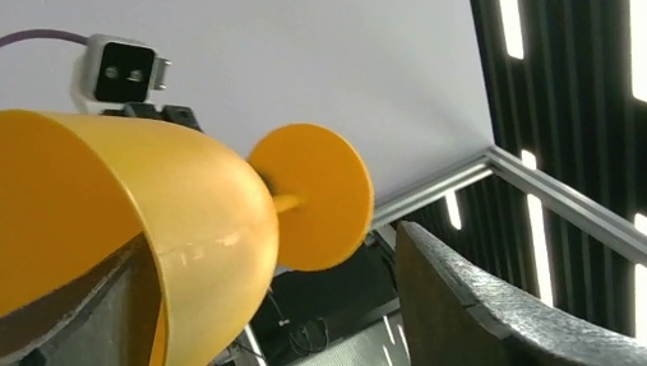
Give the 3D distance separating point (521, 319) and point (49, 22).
71 cm
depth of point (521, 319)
8 cm
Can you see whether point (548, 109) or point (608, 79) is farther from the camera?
Point (548, 109)
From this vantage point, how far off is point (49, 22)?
65 cm
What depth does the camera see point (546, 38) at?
249 cm
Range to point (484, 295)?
9 cm
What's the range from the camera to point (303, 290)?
107 cm
